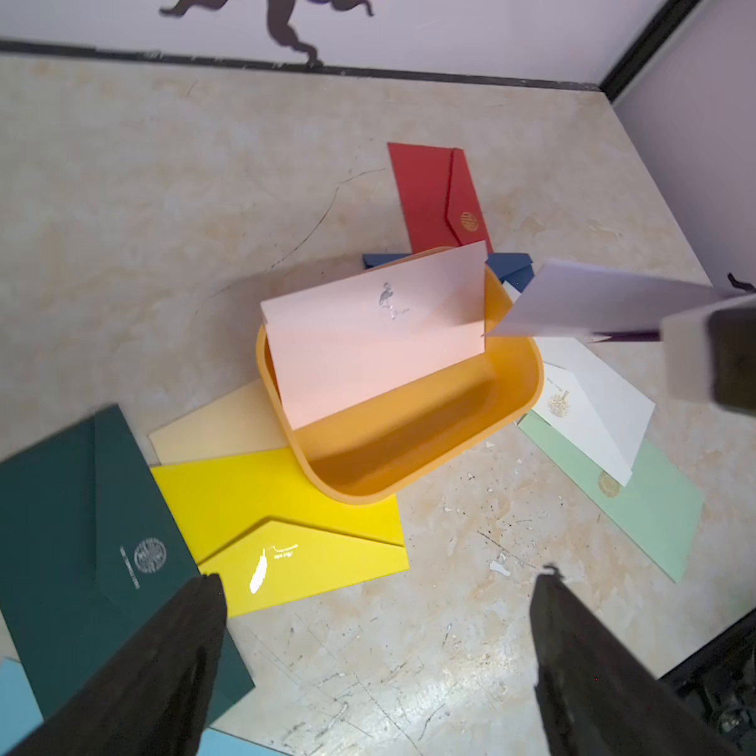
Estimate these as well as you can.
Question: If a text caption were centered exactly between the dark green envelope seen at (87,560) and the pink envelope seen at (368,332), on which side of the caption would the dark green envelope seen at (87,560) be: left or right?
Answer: Left

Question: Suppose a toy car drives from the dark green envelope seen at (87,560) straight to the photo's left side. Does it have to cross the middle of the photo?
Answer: No

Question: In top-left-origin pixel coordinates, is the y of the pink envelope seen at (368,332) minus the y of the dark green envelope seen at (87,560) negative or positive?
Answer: Negative

